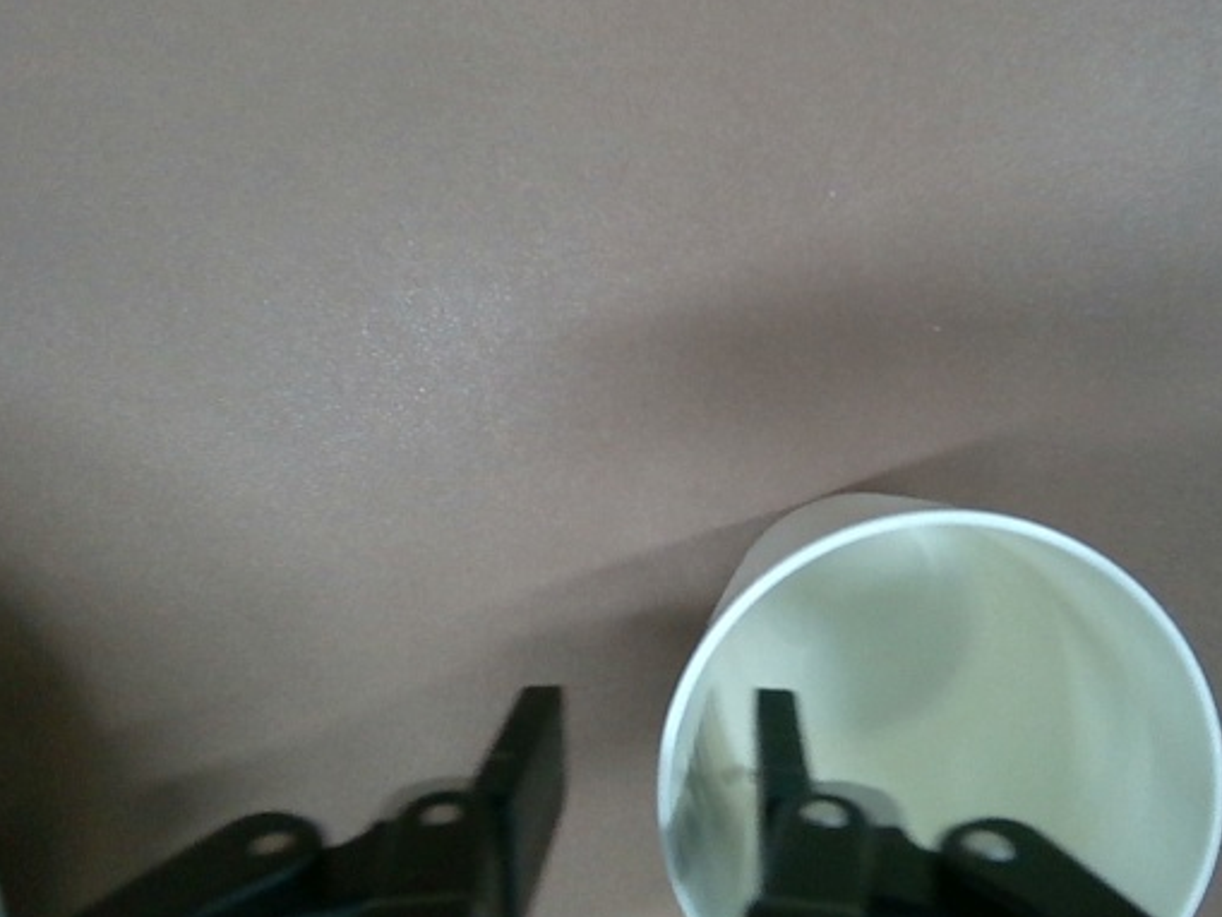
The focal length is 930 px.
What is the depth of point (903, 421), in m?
0.20
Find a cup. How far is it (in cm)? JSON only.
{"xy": [980, 670], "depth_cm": 19.9}
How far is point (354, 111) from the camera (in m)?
0.20
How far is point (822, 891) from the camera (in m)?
0.10
